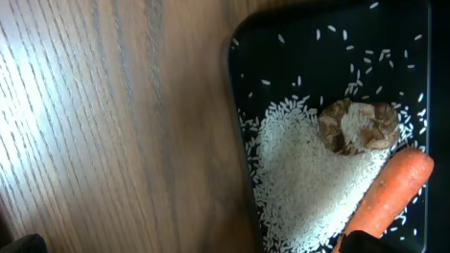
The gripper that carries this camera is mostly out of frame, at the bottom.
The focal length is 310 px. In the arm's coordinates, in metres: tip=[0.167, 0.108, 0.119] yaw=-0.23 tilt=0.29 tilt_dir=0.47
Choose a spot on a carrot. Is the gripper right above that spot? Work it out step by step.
Carrot: pixel (405, 174)
Going straight down, the gripper lands at: (152, 137)
Offset right in the picture: about 0.191 m
Offset up in the picture: about -0.031 m
Picture right, in the arm's axes = (cos(yaw), sin(yaw)) = (cos(-0.23), sin(-0.23)) = (0.974, -0.228)
Picture up, in the arm's axes = (-sin(yaw), cos(yaw)) = (0.228, 0.974)
Move = offset right * picture right + offset up * picture up = 0.191 * (0.974, -0.228) + (-0.031) * (0.228, 0.974) = (0.179, -0.074) m
Goal = tip + move = (0.167, 0.108) + (0.179, -0.074) = (0.346, 0.034) m
Length of the move = sqrt(0.179^2 + (-0.074)^2) = 0.194 m
Lined up (within 0.02 m)? 0.194 >= 0.02, so no
